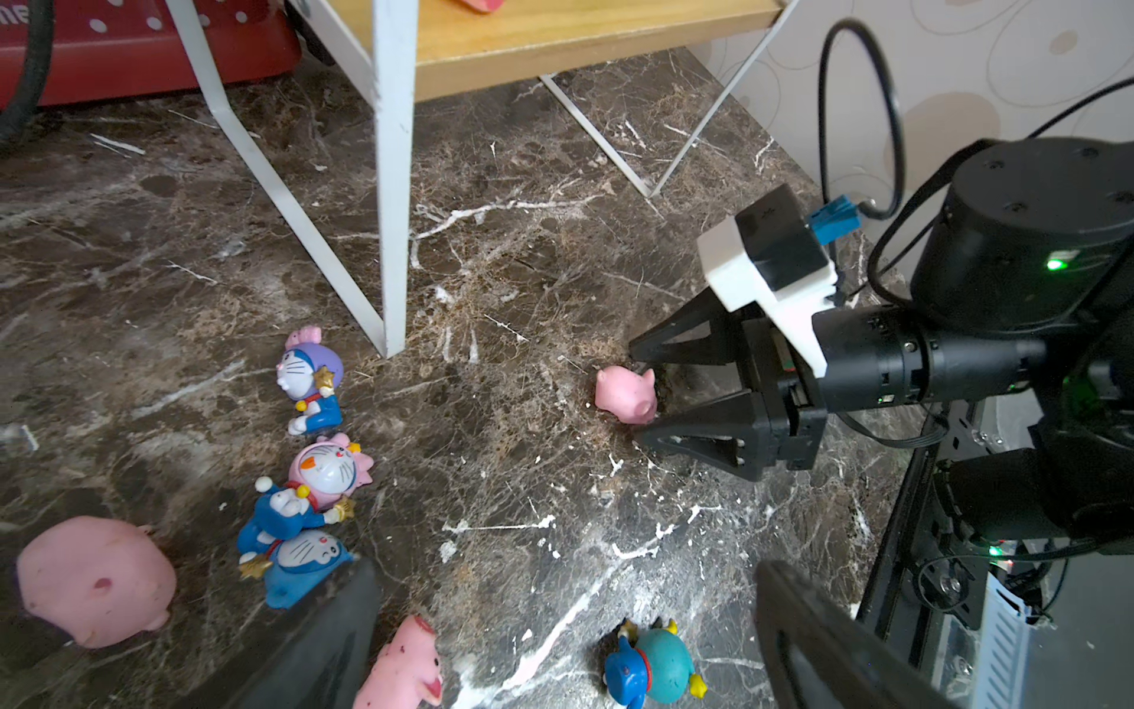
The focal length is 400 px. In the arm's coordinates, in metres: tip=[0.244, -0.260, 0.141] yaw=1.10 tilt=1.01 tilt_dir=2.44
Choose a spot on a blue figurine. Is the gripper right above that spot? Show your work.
Blue figurine: at (651, 666)
Spot straight below the gripper: (475, 583)
Offset right in the image ≈ 0.088 m
Offset up in the image ≈ -0.035 m
Image right, in the arm's axes = (cos(yaw), sin(yaw)) = (cos(1.10), sin(1.10)) = (0.454, 0.891)
Image up, in the arm's axes = (-sin(yaw), cos(yaw)) = (-0.891, 0.454)
Move = offset right · image right + offset up · image up = 0.088 · (0.454, 0.891) + (-0.035) · (-0.891, 0.454) = (0.071, 0.063) m
New position = tip + move = (0.244, -0.260) + (0.071, 0.063) = (0.315, -0.197) m
Distance to move = √(0.071² + 0.063²) = 0.095 m
Lined up (within 0.02 m)? 0.095 ≥ 0.02, so no
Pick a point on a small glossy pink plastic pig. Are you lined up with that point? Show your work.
Small glossy pink plastic pig: at (623, 392)
Spot straight below the gripper: (475, 583)
Offset right in the image ≈ 0.082 m
Offset up in the image ≈ 0.103 m
Image right, in the arm's axes = (cos(yaw), sin(yaw)) = (cos(1.10), sin(1.10)) = (0.454, 0.891)
Image up, in the arm's axes = (-sin(yaw), cos(yaw)) = (-0.891, 0.454)
Move = offset right · image right + offset up · image up = 0.082 · (0.454, 0.891) + 0.103 · (-0.891, 0.454) = (-0.055, 0.120) m
New position = tip + move = (0.244, -0.260) + (-0.055, 0.120) = (0.189, -0.140) m
Distance to move = √((-0.055)² + 0.120²) = 0.132 m
Lined up (within 0.02 m)? 0.132 ≥ 0.02, so no
